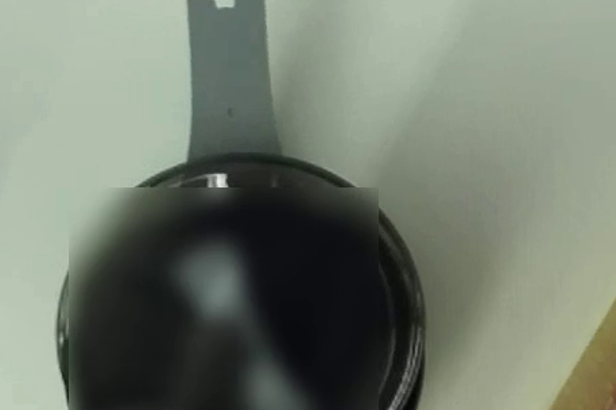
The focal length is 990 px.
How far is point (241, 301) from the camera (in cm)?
29.1
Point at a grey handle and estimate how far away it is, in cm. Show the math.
Location: (233, 124)
Endpoints: (190, 55), (266, 49)
Apparent size = √((266 − 190)² + (55 − 49)²) = 76 px
Physical size ≈ 2.2 cm
Depth = focal length × physical size ÷ apparent size = 990 × 2.2 ÷ 76 = 28.7 cm
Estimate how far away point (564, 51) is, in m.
0.384
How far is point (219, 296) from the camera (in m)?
0.290
